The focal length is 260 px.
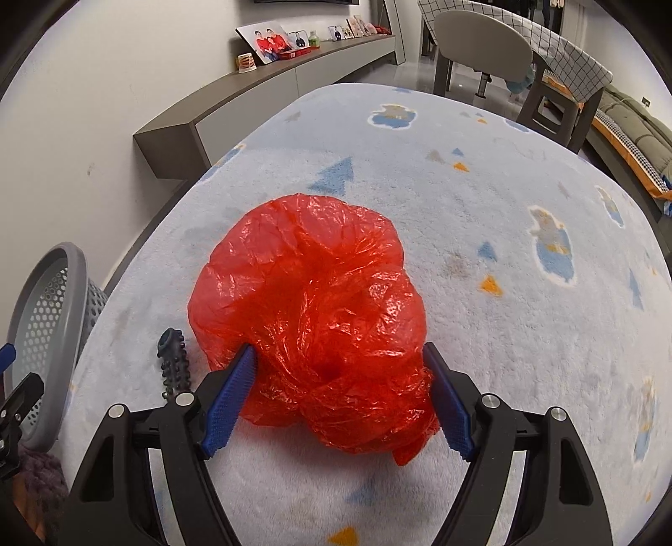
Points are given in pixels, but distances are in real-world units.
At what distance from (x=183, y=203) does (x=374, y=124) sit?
225 millimetres

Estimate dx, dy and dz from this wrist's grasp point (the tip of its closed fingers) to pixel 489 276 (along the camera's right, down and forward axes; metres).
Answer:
(0.102, -0.043, 0.024)

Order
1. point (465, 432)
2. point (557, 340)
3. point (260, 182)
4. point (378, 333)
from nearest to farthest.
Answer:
point (465, 432) < point (378, 333) < point (557, 340) < point (260, 182)

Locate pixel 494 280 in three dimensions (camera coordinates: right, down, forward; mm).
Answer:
(107, -5, 152)

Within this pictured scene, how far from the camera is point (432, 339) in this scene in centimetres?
13.6

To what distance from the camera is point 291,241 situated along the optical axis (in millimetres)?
104

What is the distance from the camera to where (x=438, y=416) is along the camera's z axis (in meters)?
0.09

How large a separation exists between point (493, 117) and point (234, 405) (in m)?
0.48

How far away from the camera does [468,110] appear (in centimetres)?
29.7

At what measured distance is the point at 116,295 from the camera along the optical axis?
159mm

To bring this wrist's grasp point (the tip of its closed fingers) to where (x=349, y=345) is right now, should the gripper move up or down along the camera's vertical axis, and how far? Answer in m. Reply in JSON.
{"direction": "up", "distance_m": 0.018}

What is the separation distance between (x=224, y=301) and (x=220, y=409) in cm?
4.7

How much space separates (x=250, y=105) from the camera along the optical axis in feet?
2.05

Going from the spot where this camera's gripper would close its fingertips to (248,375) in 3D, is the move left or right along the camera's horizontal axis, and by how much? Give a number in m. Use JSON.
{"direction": "left", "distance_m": 0.037}

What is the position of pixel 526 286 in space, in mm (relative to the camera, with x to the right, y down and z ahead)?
(134, -1, 148)

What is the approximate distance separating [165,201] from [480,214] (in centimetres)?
100.0

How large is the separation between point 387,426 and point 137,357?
16.4cm

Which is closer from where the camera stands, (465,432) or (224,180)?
(465,432)

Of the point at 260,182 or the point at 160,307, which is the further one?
the point at 260,182

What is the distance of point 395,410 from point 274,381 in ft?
0.16

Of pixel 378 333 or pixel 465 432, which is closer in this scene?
pixel 465 432

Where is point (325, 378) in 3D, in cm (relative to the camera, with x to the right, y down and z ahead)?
(-0.4, 3.2, 8.8)

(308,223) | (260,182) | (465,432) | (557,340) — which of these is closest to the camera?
(465,432)

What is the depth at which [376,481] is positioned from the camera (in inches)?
3.95

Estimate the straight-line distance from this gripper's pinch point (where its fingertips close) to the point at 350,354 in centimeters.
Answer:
5.0

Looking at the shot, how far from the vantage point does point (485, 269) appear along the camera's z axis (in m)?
0.16

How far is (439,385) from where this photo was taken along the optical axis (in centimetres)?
8.8
